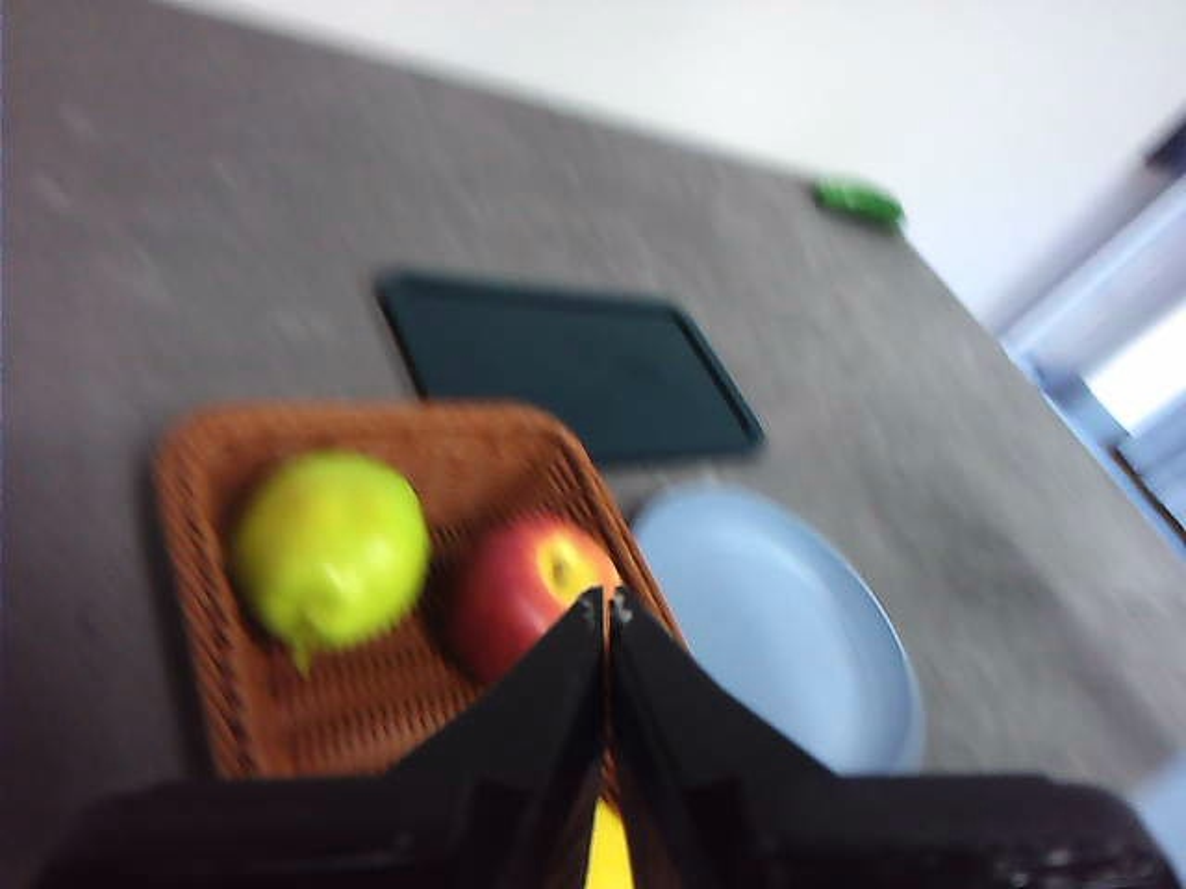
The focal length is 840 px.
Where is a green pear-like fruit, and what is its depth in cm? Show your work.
Location: (330, 547)
Edges: (245, 597), (417, 499)
Apparent size = sqrt((417 - 245)^2 + (597 - 499)^2) = 198 px
Actual size ≈ 7.3 cm
Distance from the camera = focal length * actual size / apparent size = 840 * 7.3 / 198 = 31.0 cm
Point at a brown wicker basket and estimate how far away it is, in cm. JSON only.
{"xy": [484, 463], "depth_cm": 41.9}
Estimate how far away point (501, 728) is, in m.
0.09
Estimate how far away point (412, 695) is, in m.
0.35
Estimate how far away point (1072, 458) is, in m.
0.93
